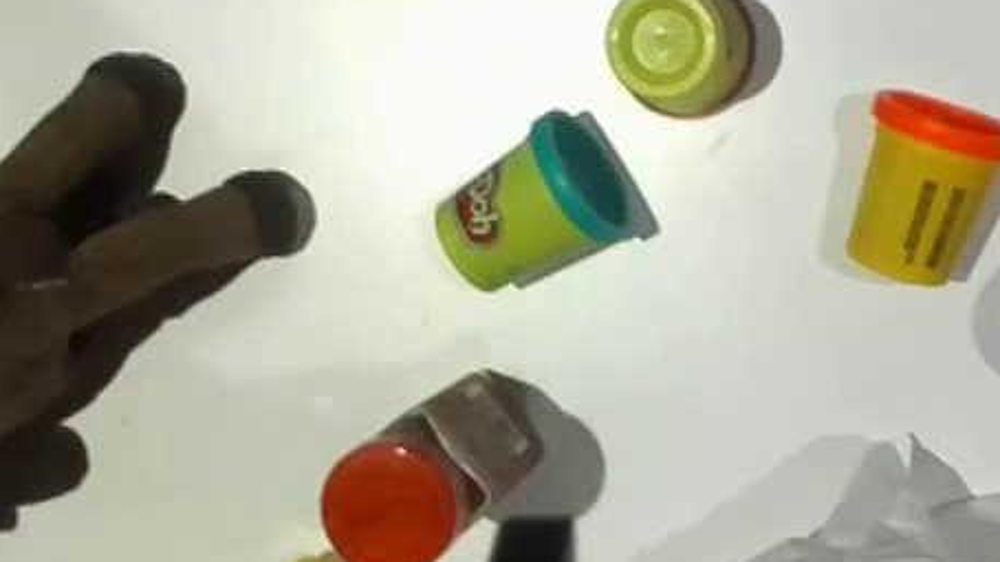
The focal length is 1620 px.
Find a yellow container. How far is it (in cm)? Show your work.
Position in the image: (941, 148)
Endpoints: (895, 277), (952, 106)
Size in pixels = √((952 - 895)² + (277 - 106)²) = 180 px
True size ≈ 6.0 cm
Depth = focal length × true size / size in pixels = 1620 × 6.0 / 180 = 54.0 cm
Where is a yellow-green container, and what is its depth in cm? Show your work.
Position in the image: (540, 208)
Endpoints: (464, 278), (608, 155)
Size in pixels = √((608 - 464)² + (278 - 155)²) = 189 px
True size ≈ 6.7 cm
Depth = focal length × true size / size in pixels = 1620 × 6.7 / 189 = 57.4 cm
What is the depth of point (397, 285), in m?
0.604
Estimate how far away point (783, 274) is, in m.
0.583
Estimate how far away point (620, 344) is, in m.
0.595
